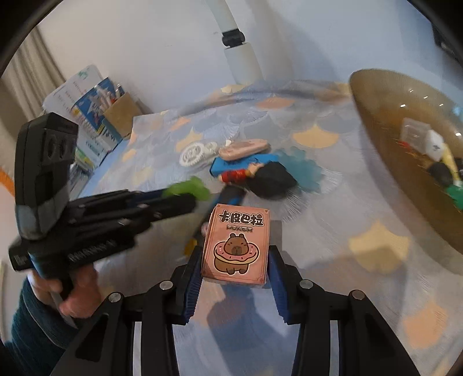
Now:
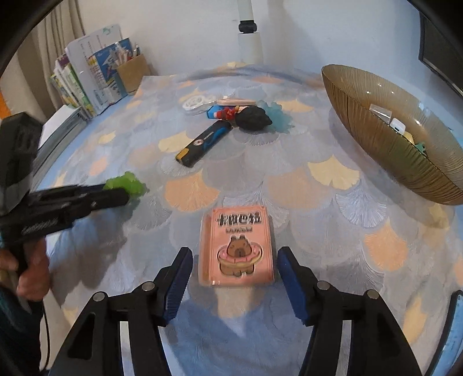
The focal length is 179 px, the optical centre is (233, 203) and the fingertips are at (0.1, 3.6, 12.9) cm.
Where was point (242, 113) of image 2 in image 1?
[256, 178]
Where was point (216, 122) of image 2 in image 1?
[225, 190]
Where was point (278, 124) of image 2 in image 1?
[304, 181]
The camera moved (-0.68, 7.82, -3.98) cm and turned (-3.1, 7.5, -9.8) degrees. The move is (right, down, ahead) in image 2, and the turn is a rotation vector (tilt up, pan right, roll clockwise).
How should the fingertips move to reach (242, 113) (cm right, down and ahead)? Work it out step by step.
Same point in image 1: (256, 178)
Lens distortion: too large to triangulate
Depth ≈ 18.8 cm
Right of the camera ≈ 1.0 cm
Down from the camera ≈ -10.5 cm
From the fingertips = (right, down, depth) - fingertips = (1.0, -10.5, 18.8) - (0.1, 3.6, 12.9) = (0.9, -14.1, 5.9) cm
Would closing now pinch that exact spot? no
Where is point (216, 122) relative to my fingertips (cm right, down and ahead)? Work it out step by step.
Same point in image 1: (225, 190)
Lens distortion: too large to triangulate
Depth ≈ 21.1 cm
Right of the camera ≈ -2.1 cm
Down from the camera ≈ -10.3 cm
From the fingertips = (right, down, depth) - fingertips = (-2.1, -10.3, 21.1) - (0.1, 3.6, 12.9) = (-2.2, -13.9, 8.2) cm
Would closing now pinch that exact spot? no
